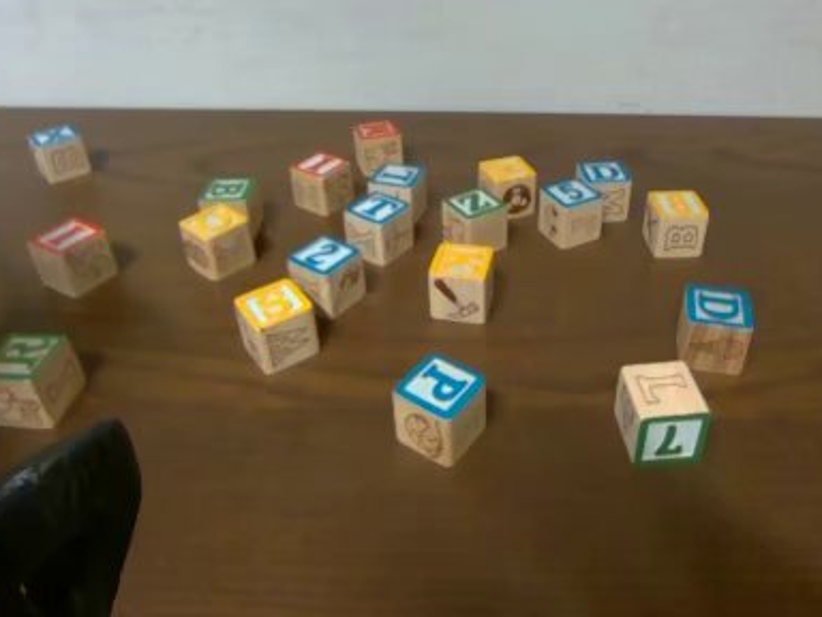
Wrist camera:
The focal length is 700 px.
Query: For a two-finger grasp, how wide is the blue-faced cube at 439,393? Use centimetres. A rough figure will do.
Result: I'd estimate 4 cm.
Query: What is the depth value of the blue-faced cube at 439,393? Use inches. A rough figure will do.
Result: Maybe 11 in.
